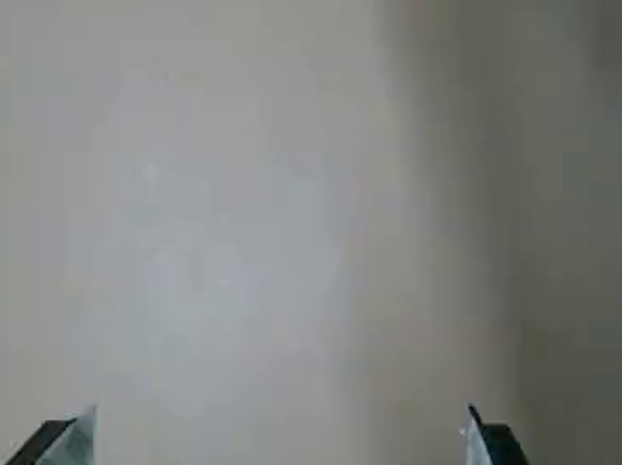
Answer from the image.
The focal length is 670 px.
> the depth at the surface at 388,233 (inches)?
22.2
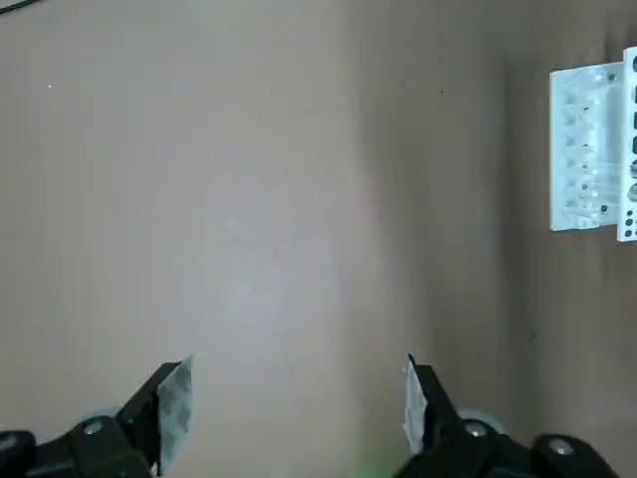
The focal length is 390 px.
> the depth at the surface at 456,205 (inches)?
22.1
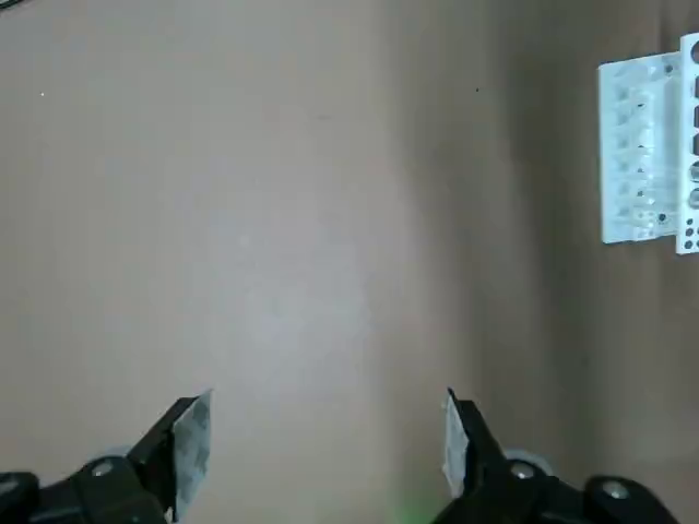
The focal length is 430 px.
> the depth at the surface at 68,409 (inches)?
24.8
